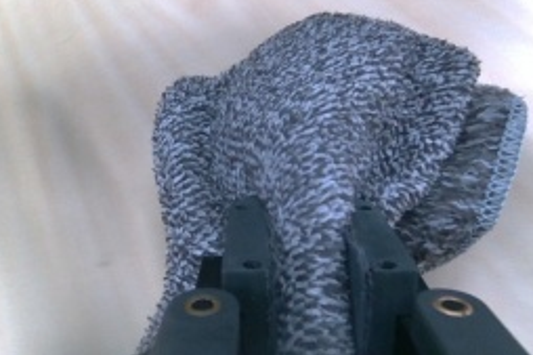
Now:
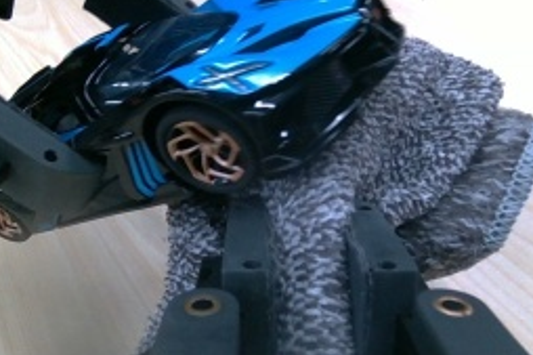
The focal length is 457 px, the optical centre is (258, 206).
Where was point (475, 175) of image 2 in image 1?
moved
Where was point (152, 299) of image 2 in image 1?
hidden
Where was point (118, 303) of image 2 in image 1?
hidden
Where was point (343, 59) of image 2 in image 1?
out of view
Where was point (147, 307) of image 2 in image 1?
hidden
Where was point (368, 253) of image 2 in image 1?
on the gripper
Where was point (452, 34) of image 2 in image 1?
out of view
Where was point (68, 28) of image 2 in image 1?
out of view
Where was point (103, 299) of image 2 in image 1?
hidden
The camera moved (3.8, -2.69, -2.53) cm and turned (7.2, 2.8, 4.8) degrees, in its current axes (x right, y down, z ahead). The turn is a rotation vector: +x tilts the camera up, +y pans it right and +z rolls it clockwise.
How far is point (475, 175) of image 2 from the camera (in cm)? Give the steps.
Same point in image 1: it moved, so can't triangulate
Depth by eye ≈ 11.2 cm
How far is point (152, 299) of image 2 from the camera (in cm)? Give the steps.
Same point in image 1: hidden, so can't triangulate
Depth by eye ≈ 20.0 cm
